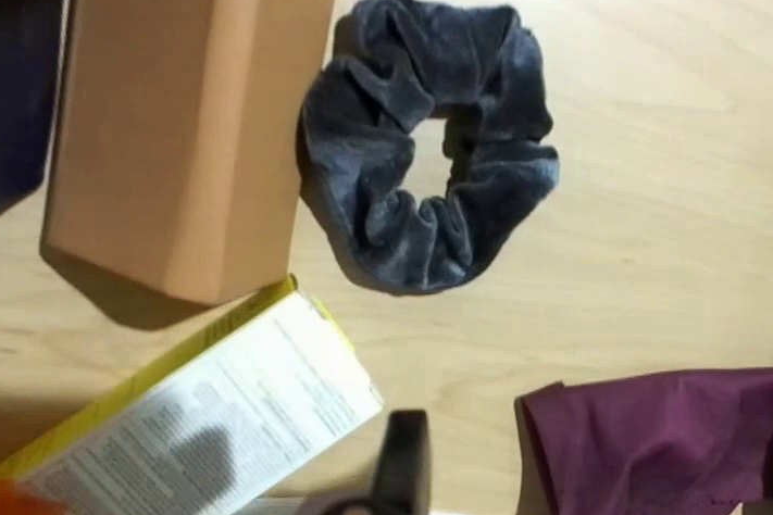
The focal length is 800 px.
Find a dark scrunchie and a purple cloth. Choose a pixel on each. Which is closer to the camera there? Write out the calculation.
Dark scrunchie: at (444, 57), depth ≈ 25.9 cm
Purple cloth: at (665, 448), depth ≈ 32.4 cm
Depths: 25.9 < 32.4
Closer: dark scrunchie
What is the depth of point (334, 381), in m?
0.267
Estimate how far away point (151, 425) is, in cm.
25.3
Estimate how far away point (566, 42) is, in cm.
29.3
